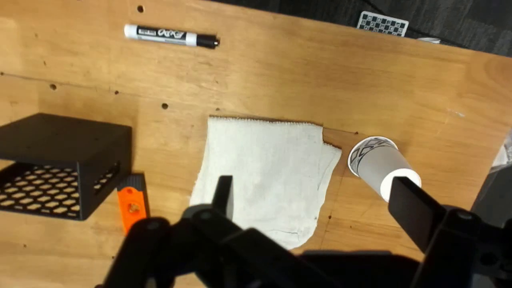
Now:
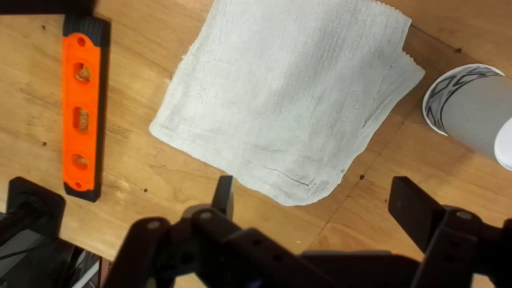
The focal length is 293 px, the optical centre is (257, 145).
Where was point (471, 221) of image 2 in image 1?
on the gripper
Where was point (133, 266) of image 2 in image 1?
on the gripper
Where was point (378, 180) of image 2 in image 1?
[340, 216]
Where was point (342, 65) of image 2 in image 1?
[292, 159]
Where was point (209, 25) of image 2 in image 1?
[205, 159]
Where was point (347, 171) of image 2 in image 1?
[319, 216]
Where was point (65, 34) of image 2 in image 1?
[118, 190]
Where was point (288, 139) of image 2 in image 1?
[275, 209]
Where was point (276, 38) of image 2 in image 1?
[248, 155]
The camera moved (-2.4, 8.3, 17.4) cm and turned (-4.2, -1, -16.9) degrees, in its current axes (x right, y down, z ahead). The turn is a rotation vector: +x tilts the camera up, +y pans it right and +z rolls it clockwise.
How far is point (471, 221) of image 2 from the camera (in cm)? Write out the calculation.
Same point in image 1: it moves with the camera, so can't triangulate
Estimated depth ≈ 11.2 cm
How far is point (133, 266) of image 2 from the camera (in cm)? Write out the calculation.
Same point in image 1: it moves with the camera, so can't triangulate
Estimated depth ≈ 8.7 cm
